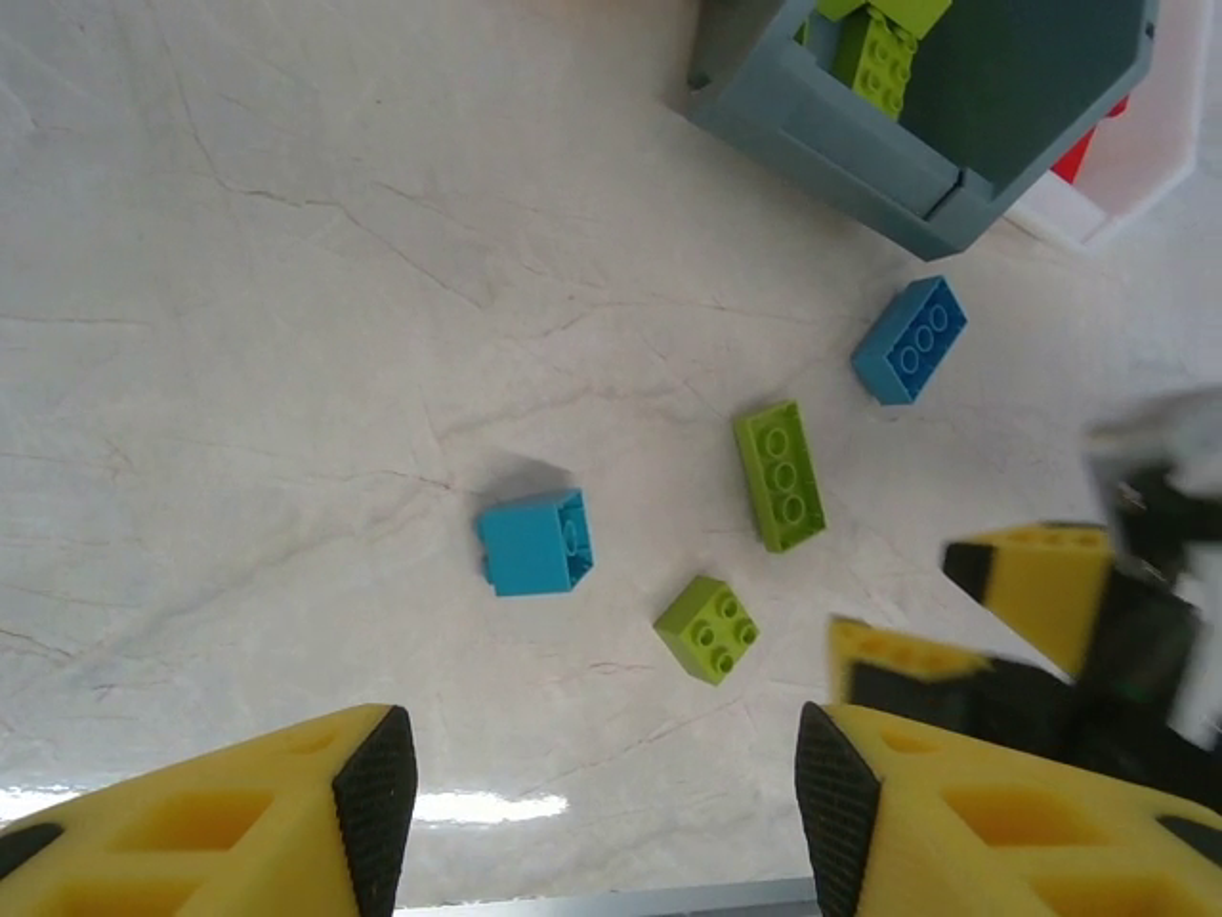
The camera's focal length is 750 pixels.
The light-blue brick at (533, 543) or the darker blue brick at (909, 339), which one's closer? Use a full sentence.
Of the darker blue brick at (909, 339) and the light-blue brick at (533, 543), the lower depth value goes to the light-blue brick.
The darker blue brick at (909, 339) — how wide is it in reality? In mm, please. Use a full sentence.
For the darker blue brick at (909, 339), the width is 39 mm.
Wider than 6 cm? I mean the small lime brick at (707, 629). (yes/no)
No
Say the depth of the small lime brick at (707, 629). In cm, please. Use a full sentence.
In this image, the depth of the small lime brick at (707, 629) is roughly 30.8 cm.
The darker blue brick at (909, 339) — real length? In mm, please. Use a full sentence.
Judging from the image, the darker blue brick at (909, 339) is about 71 mm long.
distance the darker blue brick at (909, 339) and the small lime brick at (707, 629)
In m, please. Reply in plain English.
Straight-line distance, the darker blue brick at (909, 339) to the small lime brick at (707, 629): 0.180 m.
